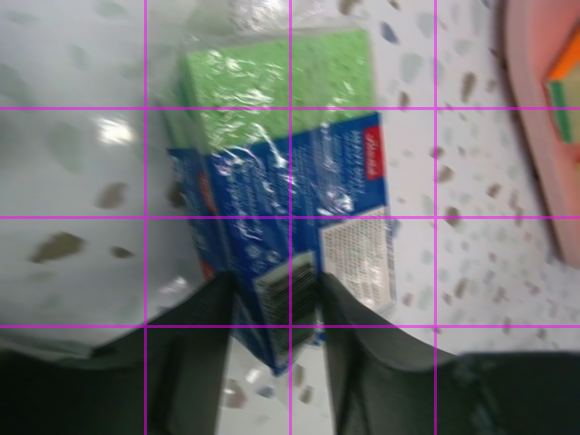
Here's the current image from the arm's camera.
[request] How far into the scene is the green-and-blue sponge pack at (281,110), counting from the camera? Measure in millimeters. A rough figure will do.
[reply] 120 mm.
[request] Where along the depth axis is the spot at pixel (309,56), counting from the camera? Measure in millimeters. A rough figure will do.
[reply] 122 mm.
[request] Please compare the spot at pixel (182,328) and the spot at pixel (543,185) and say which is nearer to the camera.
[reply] The spot at pixel (182,328).
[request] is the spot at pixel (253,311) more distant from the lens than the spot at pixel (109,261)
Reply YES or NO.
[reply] NO.
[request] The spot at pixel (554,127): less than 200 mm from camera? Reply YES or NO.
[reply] NO.
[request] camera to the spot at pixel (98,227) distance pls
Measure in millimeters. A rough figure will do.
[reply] 150 mm.
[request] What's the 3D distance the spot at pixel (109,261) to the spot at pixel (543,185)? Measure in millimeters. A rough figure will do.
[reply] 373 mm.
